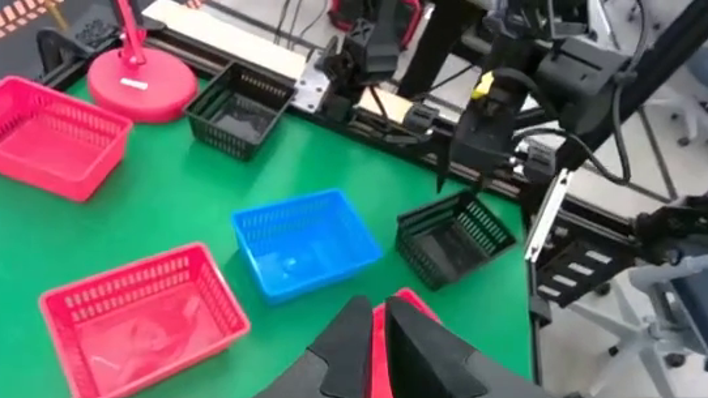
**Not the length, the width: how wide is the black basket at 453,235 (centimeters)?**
11.1

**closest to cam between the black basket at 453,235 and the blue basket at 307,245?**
blue basket

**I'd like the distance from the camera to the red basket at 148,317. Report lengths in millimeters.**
436

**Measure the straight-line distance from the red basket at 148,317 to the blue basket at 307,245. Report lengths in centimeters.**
20.7

